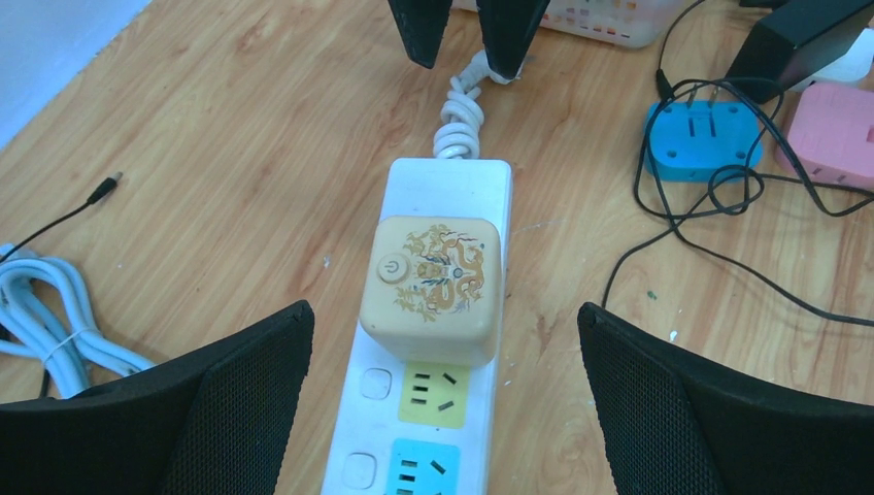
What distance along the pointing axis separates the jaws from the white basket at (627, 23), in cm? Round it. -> ~25 cm
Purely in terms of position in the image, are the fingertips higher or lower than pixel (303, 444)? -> higher
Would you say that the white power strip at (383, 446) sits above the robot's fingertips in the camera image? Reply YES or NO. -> NO
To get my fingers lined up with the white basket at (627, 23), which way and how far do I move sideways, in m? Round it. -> right by 0.13 m
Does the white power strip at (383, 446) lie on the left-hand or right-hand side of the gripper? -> left
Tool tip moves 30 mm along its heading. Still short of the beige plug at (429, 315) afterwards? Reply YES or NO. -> NO
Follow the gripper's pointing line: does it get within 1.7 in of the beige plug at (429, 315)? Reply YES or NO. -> YES
